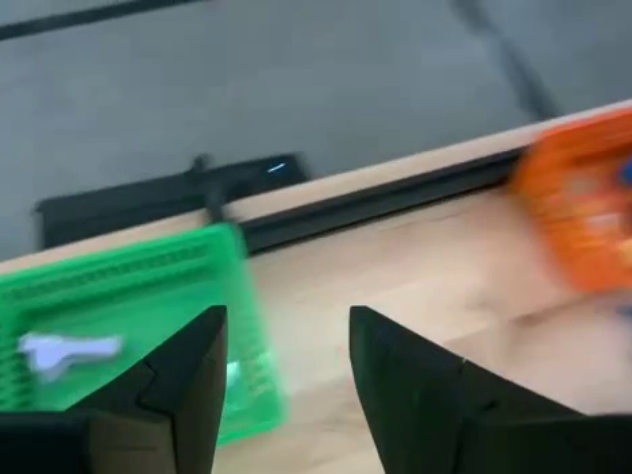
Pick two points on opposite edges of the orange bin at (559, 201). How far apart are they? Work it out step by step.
True size ≈ 11.9 cm
Opposite edges: (596, 118), (596, 291)
Size in the image = 291 − 118 = 173 px
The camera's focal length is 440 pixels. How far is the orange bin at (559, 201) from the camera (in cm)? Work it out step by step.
Depth = focal length × true size ÷ size in the image = 440 × 11.9 ÷ 173 = 30.3 cm
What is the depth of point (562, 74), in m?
1.525
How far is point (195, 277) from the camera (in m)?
0.284
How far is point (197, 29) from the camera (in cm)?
158.2
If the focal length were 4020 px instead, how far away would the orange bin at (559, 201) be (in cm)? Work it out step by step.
Depth = focal length × true size ÷ size in the image = 4020 × 11.9 ÷ 173 = 276.5 cm
